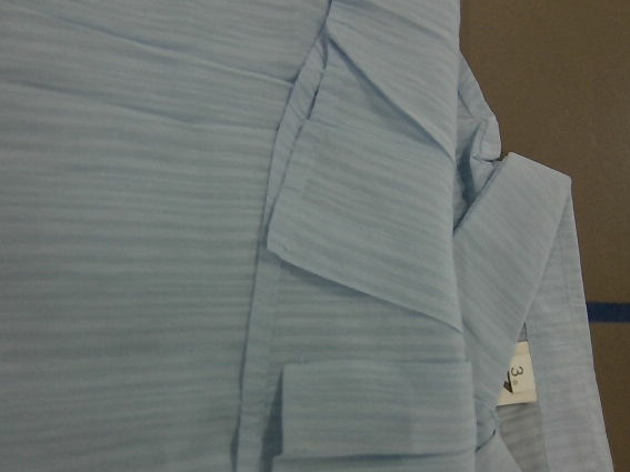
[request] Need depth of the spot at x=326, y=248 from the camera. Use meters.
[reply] 0.19 meters
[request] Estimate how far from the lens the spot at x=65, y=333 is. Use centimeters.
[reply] 16 centimeters
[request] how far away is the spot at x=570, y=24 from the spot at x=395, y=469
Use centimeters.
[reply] 25 centimeters
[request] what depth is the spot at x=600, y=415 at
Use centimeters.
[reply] 23 centimeters
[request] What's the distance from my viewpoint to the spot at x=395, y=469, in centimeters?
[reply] 19 centimeters
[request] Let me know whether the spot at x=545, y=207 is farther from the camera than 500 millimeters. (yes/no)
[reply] No
